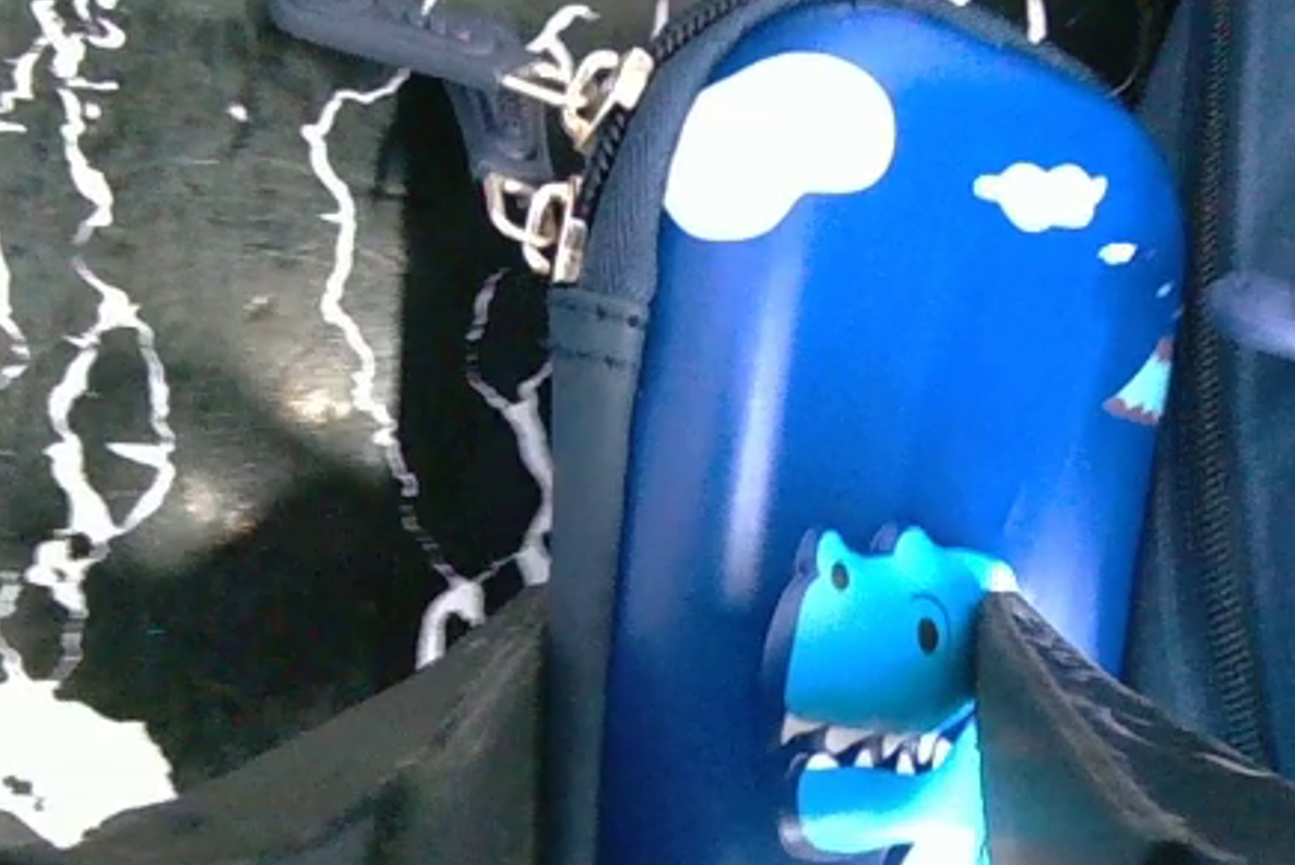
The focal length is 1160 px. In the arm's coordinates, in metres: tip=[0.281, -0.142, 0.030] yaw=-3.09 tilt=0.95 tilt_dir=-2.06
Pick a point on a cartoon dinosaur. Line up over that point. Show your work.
Cartoon dinosaur: at (889, 637)
Going straight down, the gripper lands at: (671, 587)
Error right in the image ≈ -0.005 m (as if seen from straight overhead; perspective puts the point's pixel right of the landing spot)
Error up in the image ≈ 0.004 m
Image right, in the arm's axes = (cos(yaw), sin(yaw)) = (cos(-3.09), sin(-3.09)) = (-0.999, -0.052)
Image up, in the arm's axes = (-sin(yaw), cos(yaw)) = (0.052, -0.999)
Move = error right × image right + error up × image up = -0.005 × (-0.999, -0.052) + 0.004 × (0.052, -0.999) = (0.005, -0.004) m
New position = tip + move = (0.281, -0.142) + (0.005, -0.004) = (0.286, -0.146) m
Distance to move = √(0.005² + (-0.004)²) = 0.006 m
Lined up already (within 0.02 m)? 0.006 < 0.02, so yes
